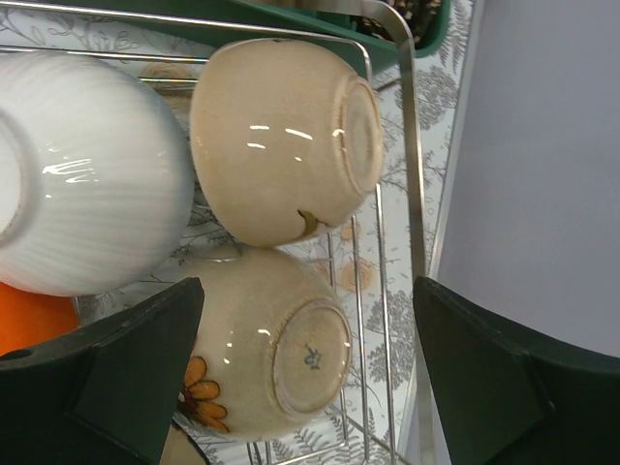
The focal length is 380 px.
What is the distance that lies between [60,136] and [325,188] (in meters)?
0.110

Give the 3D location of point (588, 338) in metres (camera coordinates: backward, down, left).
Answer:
(-0.258, 0.070, -0.191)

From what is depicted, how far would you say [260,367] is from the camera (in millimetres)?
176

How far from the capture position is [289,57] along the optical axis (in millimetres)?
177

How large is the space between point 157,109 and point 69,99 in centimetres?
3.6

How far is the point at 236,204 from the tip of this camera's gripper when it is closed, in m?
0.059

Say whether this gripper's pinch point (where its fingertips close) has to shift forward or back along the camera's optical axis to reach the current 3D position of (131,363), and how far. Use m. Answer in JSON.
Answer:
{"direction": "back", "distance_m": 0.059}

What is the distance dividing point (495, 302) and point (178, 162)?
28.6 centimetres

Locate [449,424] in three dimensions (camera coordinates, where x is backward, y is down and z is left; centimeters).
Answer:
(-11.1, 5.5, -4.1)

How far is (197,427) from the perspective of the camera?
193 mm

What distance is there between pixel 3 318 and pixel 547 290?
347 millimetres

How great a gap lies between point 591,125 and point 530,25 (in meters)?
0.128

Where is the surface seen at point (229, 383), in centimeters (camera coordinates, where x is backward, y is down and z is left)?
(-17.6, 6.8, 3.8)

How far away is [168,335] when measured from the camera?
0.113 meters

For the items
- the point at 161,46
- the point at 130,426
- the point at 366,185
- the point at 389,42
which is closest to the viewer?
the point at 130,426

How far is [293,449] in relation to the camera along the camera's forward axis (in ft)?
1.020

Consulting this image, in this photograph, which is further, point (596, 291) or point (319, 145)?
point (596, 291)

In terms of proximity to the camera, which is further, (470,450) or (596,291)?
(596,291)

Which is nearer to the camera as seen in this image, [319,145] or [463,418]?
[463,418]

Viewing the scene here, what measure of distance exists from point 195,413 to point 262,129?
0.141 metres

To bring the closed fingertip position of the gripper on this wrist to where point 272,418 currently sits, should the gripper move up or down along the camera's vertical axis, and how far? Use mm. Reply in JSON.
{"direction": "down", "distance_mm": 69}

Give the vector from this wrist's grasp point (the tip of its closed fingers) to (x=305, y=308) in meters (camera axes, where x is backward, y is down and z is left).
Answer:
(-0.041, 0.017, 0.001)

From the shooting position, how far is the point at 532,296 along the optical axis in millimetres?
301

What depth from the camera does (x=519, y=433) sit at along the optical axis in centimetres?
7.3

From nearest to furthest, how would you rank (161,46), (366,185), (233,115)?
(233,115), (366,185), (161,46)

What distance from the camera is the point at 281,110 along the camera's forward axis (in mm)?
173

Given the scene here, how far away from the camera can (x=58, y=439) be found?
6.7 cm
